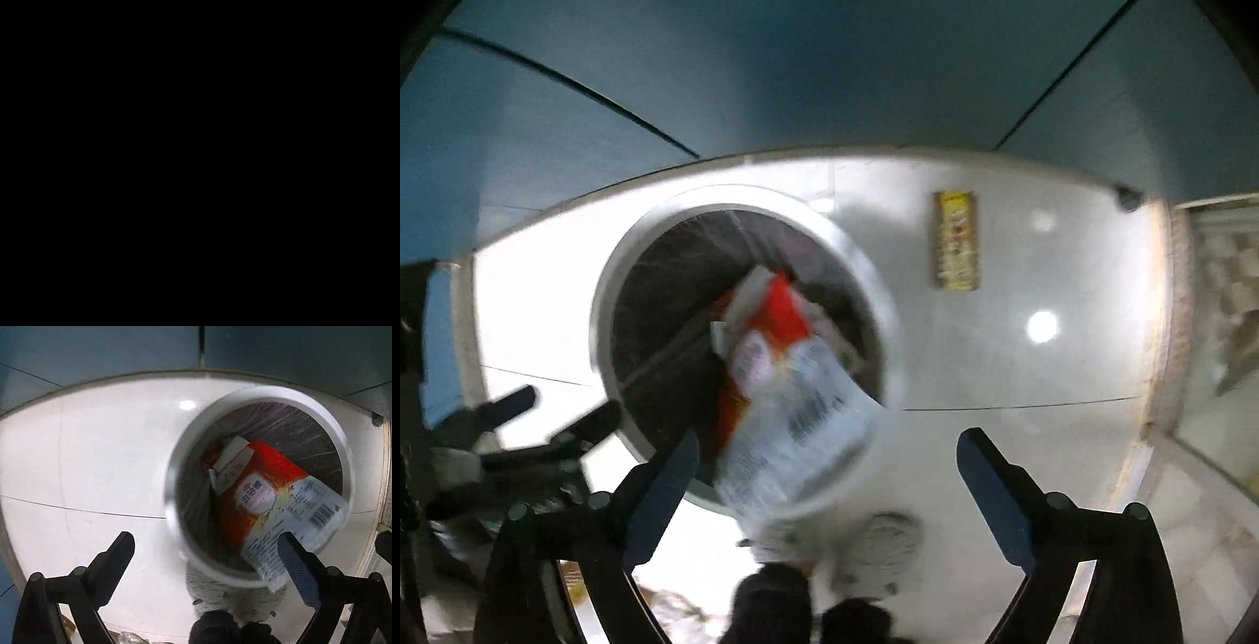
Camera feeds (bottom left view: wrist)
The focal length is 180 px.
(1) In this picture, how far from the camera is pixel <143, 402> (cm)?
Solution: The depth is 27.8 centimetres.
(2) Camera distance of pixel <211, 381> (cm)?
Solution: 27.2 centimetres.
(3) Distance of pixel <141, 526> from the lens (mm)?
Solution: 310 millimetres or so.
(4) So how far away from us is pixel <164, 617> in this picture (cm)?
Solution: Its depth is about 34.4 centimetres.
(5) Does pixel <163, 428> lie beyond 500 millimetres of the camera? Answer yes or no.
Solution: no
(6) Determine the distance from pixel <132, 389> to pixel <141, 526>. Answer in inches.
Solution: It's about 9.7 inches.
